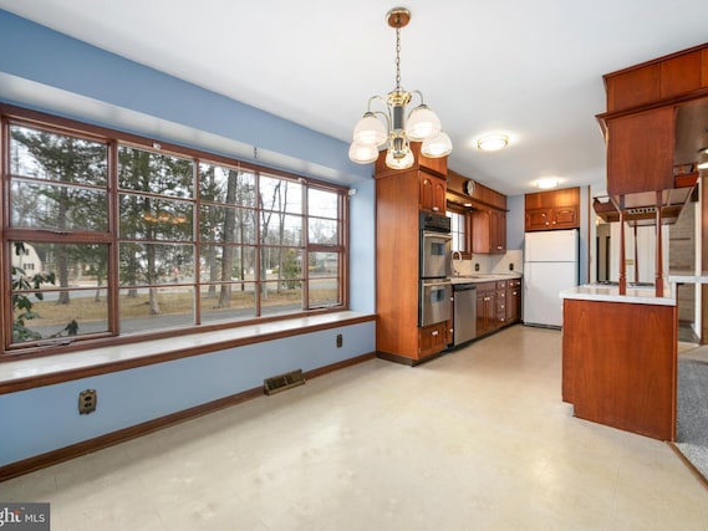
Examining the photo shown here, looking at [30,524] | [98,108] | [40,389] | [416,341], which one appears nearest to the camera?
[30,524]

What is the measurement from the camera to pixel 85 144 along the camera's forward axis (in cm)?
240

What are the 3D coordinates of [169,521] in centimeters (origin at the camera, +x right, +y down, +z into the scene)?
(-81, 114, 144)

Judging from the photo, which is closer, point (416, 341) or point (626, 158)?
point (626, 158)

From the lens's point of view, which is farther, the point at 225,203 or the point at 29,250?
the point at 225,203

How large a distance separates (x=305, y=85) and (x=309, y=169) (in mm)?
1099

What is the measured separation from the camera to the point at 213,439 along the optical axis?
2133 mm

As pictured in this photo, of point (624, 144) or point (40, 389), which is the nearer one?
point (40, 389)

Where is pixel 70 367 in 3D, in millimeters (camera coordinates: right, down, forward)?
(-1701, 613, 1970)

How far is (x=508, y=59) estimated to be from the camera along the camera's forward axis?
2.18 meters

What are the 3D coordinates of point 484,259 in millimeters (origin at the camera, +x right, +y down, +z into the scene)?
(2721, -131, 6574)

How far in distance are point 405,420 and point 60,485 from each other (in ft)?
6.59

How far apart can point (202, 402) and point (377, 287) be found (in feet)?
7.35

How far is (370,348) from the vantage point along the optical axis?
12.8ft

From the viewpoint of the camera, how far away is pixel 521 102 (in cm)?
278

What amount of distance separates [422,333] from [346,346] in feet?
2.92

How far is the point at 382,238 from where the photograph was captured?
394 centimetres

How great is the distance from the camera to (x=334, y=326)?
3.44 metres

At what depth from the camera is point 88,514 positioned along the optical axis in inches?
58.9

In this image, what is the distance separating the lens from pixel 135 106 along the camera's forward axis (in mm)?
2252

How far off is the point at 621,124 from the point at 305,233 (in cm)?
298

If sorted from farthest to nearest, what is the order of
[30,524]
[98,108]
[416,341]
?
[416,341]
[98,108]
[30,524]

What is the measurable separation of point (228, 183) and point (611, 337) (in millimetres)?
3462
